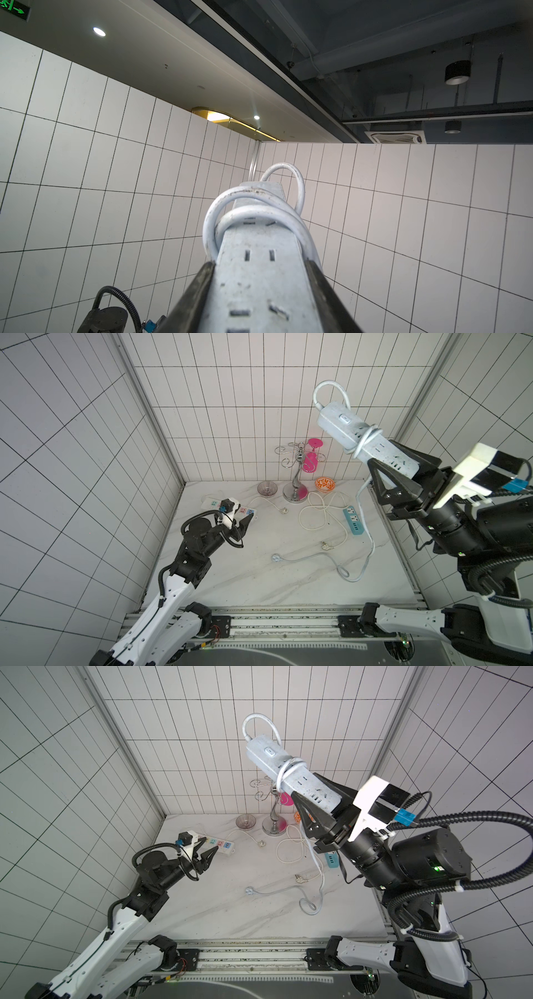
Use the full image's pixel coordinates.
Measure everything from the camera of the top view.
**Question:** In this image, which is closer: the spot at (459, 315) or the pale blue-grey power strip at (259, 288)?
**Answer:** the pale blue-grey power strip at (259, 288)

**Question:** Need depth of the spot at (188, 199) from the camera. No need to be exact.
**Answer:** 0.82 m

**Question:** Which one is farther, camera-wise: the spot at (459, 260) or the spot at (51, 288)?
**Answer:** the spot at (51, 288)

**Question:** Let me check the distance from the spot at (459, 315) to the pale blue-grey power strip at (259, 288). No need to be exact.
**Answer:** 0.66 m

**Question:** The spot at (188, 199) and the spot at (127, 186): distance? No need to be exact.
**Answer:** 0.24 m

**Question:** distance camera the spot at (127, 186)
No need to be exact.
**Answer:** 0.65 m

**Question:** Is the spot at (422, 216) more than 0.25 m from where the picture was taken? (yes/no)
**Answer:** yes

